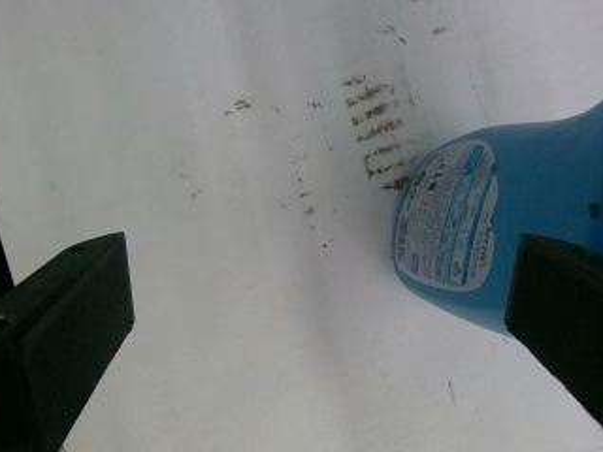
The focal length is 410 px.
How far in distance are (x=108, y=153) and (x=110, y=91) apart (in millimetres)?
37

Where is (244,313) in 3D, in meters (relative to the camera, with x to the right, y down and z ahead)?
(-0.035, 0.053, 0.246)

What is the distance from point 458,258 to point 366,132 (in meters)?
0.109

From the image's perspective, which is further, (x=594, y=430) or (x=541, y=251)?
(x=594, y=430)

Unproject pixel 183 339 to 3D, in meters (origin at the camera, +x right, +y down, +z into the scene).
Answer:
(-0.072, 0.069, 0.245)

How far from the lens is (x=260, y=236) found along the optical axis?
24.5cm

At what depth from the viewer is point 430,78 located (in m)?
0.247

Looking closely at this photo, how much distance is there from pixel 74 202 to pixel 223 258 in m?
0.096

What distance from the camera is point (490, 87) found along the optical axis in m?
0.249

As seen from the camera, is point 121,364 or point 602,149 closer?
point 602,149

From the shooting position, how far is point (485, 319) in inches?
6.26

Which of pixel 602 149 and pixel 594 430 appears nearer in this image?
pixel 602 149

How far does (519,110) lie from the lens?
0.250m

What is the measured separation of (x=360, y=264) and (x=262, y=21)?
0.156 meters

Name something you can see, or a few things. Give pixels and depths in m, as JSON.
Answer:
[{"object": "smooth blue plastic bottle", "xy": [560, 217], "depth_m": 0.093}]

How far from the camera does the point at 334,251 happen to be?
248mm

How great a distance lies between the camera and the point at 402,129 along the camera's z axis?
9.73 inches

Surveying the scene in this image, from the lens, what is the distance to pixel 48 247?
9.43 inches
